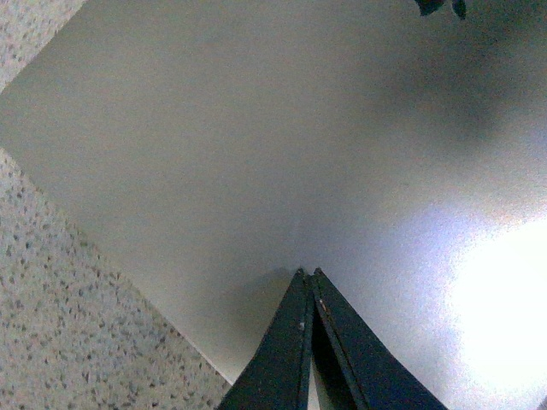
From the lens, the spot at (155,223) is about 11.7 centimetres away.
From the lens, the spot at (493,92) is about 10.9 centimetres away.
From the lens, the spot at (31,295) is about 13.4 centimetres away.
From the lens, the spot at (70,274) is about 13.1 centimetres away.
